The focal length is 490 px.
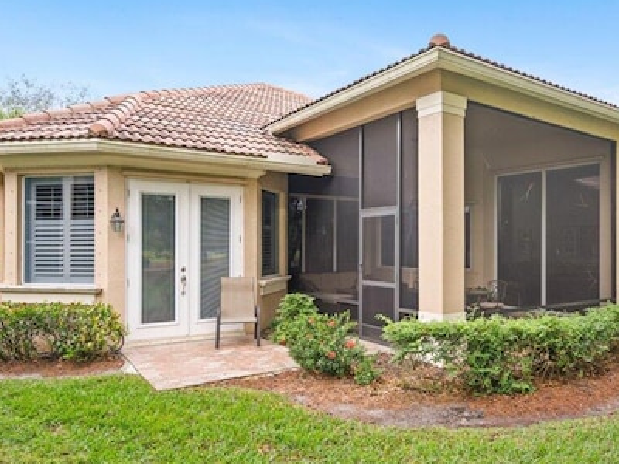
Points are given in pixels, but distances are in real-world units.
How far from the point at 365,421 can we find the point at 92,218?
5.54m

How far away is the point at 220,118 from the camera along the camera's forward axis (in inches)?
415

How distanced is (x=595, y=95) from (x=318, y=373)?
701cm

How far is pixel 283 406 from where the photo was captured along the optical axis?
5255 mm

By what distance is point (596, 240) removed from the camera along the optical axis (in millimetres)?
10381

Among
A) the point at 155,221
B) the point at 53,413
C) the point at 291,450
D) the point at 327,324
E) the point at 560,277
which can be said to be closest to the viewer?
the point at 291,450

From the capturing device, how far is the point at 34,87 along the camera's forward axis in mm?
36391

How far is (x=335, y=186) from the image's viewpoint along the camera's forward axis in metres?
9.49

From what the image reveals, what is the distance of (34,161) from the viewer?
320 inches

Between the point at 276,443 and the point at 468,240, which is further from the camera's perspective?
the point at 468,240

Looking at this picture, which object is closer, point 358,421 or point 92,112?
point 358,421

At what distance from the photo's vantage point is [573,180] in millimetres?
11292

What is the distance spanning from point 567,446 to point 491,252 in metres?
8.77

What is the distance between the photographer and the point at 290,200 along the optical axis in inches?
404

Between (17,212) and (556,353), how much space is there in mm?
8218

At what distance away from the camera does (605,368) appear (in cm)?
620

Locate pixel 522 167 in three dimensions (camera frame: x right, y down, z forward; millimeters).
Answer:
(5360, -1616, 11851)

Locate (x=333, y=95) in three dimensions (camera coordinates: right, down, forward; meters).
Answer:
(0.42, -2.27, 8.15)

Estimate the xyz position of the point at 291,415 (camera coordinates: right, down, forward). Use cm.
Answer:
(-16, 184, 495)

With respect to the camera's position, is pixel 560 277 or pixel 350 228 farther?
pixel 560 277

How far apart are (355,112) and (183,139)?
9.52ft

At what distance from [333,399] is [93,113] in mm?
6645

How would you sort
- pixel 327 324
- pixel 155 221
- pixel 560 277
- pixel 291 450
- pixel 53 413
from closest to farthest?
pixel 291 450 < pixel 53 413 < pixel 327 324 < pixel 155 221 < pixel 560 277
